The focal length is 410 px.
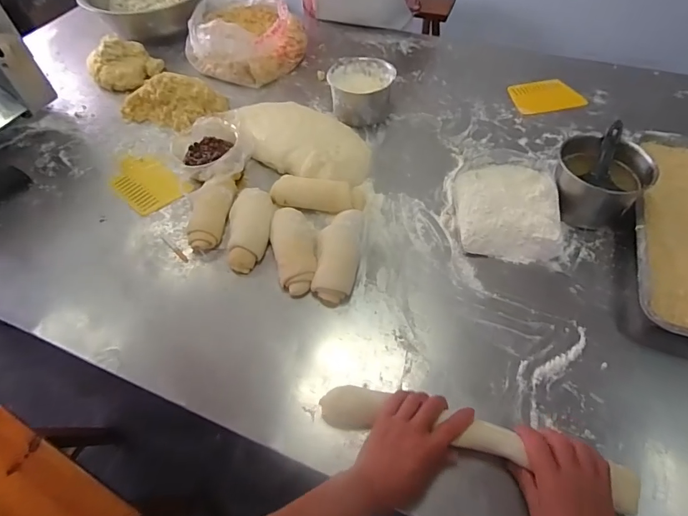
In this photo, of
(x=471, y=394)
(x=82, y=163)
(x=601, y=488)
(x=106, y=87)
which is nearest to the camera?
(x=601, y=488)

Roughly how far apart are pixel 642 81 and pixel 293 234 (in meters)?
1.032

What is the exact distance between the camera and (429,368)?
0.624m

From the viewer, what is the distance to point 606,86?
1135mm

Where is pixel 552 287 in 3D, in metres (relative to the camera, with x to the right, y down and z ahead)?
(0.350, 0.049, 0.698)

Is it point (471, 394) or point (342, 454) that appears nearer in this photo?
point (342, 454)

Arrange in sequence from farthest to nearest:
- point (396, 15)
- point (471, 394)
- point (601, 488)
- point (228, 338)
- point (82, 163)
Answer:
point (396, 15) → point (82, 163) → point (228, 338) → point (471, 394) → point (601, 488)

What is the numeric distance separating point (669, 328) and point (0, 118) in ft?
4.623

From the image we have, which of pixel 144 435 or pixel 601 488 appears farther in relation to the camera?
pixel 144 435

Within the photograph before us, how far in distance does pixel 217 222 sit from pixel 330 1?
908mm

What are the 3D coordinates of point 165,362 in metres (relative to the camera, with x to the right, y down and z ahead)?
(-0.286, 0.167, 0.652)

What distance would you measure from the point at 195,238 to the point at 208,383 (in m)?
0.273

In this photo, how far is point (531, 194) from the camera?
2.458 feet

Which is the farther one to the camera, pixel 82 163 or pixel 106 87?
pixel 106 87

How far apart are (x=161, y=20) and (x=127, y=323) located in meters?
1.001

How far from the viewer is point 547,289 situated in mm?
695

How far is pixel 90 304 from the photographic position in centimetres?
69.9

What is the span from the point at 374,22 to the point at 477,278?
3.189 feet

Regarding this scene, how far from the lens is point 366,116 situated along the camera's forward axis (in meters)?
0.952

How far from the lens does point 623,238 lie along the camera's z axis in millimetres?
743

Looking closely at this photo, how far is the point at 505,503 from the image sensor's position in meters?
0.503

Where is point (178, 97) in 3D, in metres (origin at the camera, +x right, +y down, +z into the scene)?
(-0.394, -0.382, 0.973)

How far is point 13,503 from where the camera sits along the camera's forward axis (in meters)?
0.923
